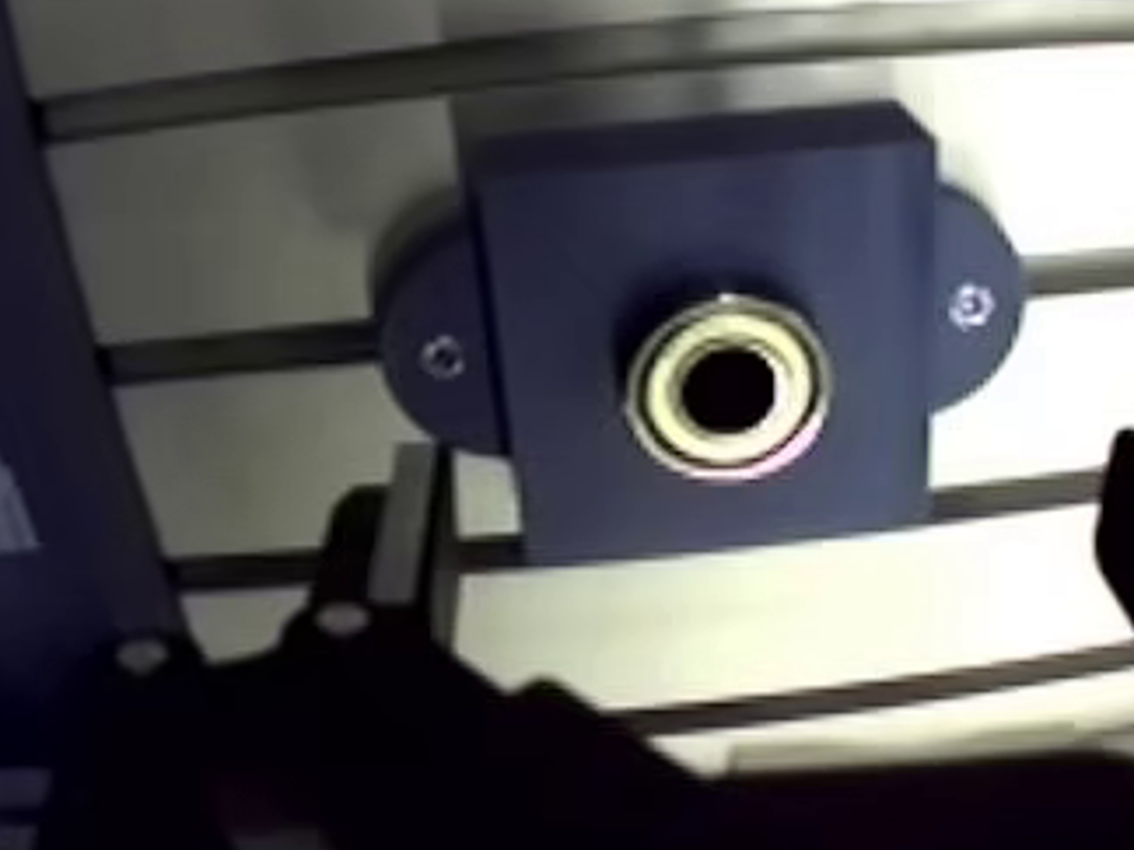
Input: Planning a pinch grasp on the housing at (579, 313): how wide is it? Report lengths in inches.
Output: about 3.0 inches
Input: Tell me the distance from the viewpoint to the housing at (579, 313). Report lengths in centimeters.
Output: about 22.0 centimeters
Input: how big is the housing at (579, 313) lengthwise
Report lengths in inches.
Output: about 4.6 inches
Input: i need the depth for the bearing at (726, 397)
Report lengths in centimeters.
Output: about 22.5 centimeters
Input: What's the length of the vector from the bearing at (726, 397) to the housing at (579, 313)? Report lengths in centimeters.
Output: about 2.9 centimeters
